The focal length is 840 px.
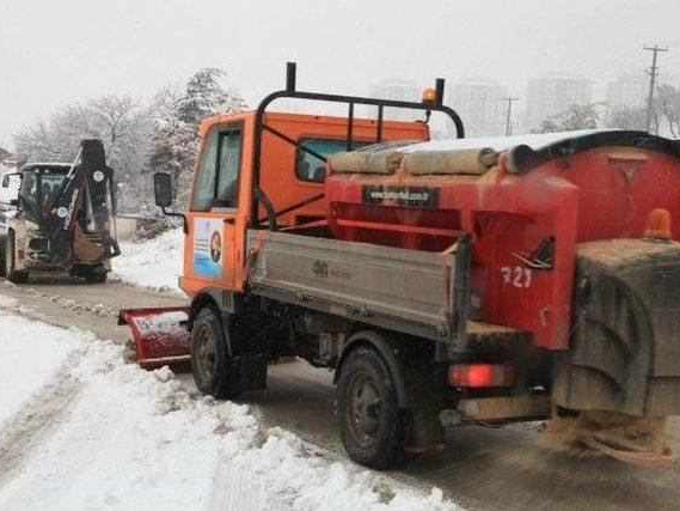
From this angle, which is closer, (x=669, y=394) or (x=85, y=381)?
(x=669, y=394)

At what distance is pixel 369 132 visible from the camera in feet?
26.3

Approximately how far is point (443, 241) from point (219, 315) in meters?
2.87

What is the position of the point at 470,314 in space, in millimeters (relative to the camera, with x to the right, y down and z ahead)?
(791, 355, 5087)

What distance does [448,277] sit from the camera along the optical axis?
4.65 m

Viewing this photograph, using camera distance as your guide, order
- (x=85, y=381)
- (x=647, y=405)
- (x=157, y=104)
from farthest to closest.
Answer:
(x=157, y=104) > (x=85, y=381) > (x=647, y=405)

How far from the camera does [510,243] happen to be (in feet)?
16.2

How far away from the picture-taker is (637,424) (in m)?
4.89

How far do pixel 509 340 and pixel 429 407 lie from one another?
2.57 feet

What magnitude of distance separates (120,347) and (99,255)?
30.9 ft

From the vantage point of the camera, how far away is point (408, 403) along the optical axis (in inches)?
207

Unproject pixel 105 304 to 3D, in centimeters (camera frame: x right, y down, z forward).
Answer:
(-415, 87, 1476)

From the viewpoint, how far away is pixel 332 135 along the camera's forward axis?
7875mm

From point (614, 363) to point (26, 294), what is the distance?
14.0m

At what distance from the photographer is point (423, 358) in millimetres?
5388

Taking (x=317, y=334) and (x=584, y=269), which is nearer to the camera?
(x=584, y=269)

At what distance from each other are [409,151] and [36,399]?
4.17 meters

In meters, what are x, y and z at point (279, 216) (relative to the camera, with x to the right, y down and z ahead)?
(-0.55, -0.36, 7.56)

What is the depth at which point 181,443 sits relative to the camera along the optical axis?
614 centimetres

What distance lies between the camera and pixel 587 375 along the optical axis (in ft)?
15.5

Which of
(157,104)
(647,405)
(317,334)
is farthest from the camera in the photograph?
(157,104)

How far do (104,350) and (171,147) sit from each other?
28.2 meters

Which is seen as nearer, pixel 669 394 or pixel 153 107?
pixel 669 394
